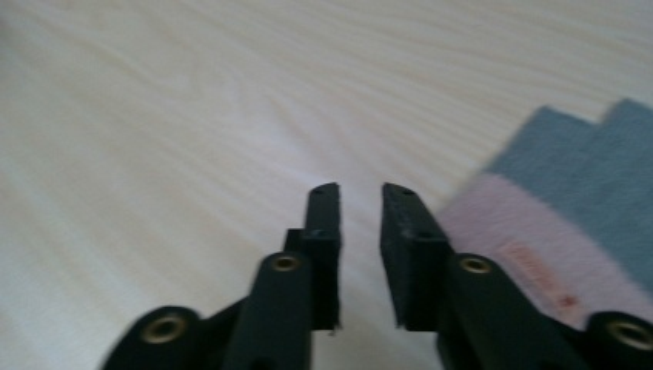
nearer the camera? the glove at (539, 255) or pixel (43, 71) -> The glove at (539, 255).
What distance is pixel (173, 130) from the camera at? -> 18.1 cm.
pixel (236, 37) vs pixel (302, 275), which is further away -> Pixel (236, 37).
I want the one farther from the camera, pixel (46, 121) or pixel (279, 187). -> Pixel (46, 121).
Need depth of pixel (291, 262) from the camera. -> 7.1 cm.
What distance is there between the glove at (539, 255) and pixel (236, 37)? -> 21.2 cm.
